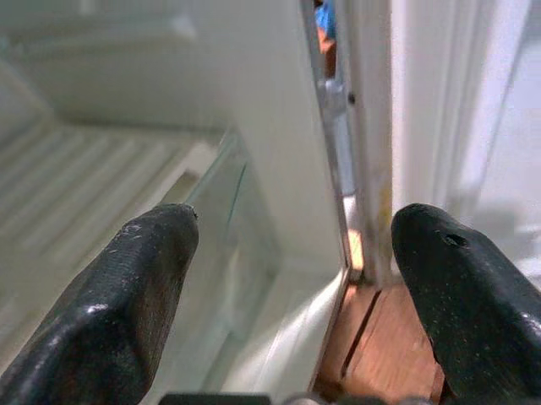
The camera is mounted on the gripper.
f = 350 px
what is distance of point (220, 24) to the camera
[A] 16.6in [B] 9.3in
B
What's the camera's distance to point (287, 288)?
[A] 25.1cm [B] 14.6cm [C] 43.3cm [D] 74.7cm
C
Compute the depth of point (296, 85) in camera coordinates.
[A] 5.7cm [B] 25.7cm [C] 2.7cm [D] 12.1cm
B
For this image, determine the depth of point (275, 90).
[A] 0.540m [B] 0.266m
B
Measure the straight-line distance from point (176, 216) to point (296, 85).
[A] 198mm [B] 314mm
A
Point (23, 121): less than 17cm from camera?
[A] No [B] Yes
A
